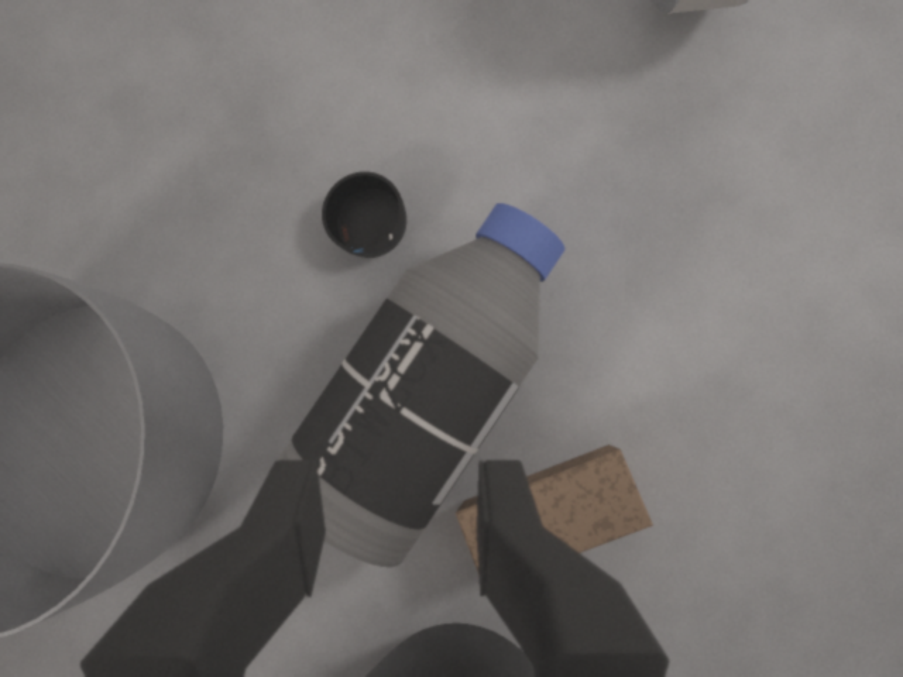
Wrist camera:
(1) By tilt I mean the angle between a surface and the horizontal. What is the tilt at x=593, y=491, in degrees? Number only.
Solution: 0
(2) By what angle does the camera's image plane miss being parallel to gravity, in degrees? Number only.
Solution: 80
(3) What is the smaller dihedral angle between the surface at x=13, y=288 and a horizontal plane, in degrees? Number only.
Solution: 87
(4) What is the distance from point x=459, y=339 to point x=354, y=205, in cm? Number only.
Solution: 9.8
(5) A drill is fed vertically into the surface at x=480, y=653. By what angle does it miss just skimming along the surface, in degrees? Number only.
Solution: 5
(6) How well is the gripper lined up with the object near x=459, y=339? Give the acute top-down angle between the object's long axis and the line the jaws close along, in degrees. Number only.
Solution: 56
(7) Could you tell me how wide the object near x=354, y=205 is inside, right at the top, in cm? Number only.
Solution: 3.0
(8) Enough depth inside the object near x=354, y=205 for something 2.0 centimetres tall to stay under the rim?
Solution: No.
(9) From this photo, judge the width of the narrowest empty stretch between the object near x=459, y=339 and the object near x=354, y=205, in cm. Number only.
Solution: 2.2
